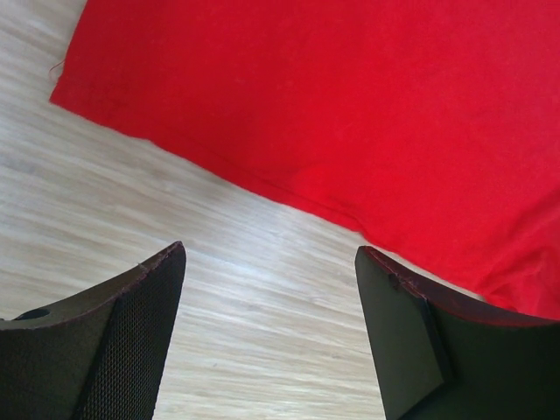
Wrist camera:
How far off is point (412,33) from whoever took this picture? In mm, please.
Around 232 mm
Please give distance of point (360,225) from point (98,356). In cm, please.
Around 20.3 cm
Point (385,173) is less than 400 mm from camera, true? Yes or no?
Yes
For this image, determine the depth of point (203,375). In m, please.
Around 0.231 m
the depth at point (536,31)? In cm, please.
Around 27.6 cm
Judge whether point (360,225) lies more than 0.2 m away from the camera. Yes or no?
Yes
